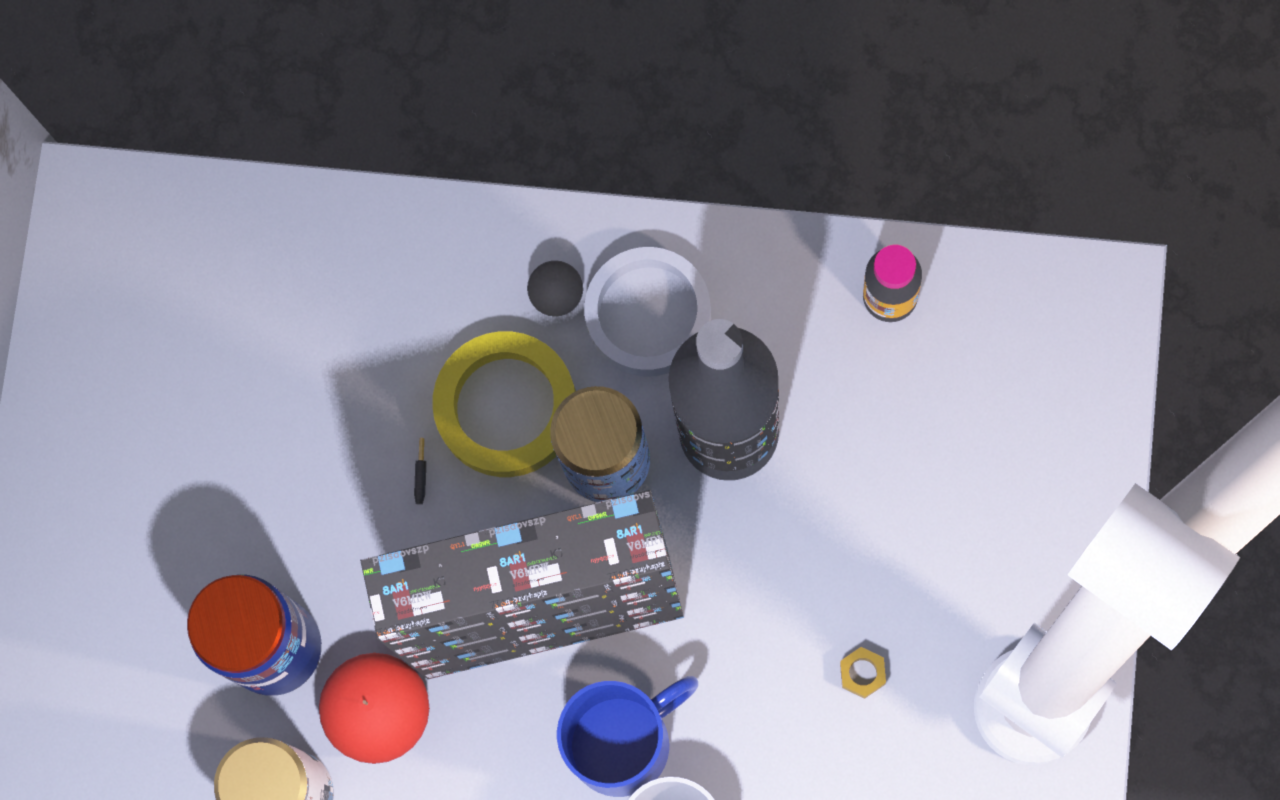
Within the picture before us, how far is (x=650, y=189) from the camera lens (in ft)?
9.190

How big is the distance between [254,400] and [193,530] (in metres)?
0.110

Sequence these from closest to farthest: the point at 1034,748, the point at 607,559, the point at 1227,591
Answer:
the point at 607,559 < the point at 1034,748 < the point at 1227,591

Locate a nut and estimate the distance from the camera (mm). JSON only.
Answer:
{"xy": [874, 661], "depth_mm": 1982}

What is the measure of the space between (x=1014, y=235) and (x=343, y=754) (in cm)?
64.0

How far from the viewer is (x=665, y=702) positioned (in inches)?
75.21

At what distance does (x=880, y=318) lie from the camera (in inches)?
80.55

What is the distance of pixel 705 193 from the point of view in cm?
279.7

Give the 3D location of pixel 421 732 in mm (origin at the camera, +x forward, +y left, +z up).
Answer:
(1965, 159, -243)

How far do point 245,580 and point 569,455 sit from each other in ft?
0.802

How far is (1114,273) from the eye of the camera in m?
2.050

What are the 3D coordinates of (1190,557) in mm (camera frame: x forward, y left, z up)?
(1462, -299, -86)

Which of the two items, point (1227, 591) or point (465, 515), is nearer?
point (465, 515)

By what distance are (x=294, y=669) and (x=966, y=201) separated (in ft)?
3.581

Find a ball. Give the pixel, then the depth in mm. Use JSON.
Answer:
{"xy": [555, 288], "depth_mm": 2027}

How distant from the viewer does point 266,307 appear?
6.824 feet

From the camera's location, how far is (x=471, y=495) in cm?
204.1

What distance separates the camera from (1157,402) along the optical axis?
2.726 meters

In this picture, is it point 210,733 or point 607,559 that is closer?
point 607,559
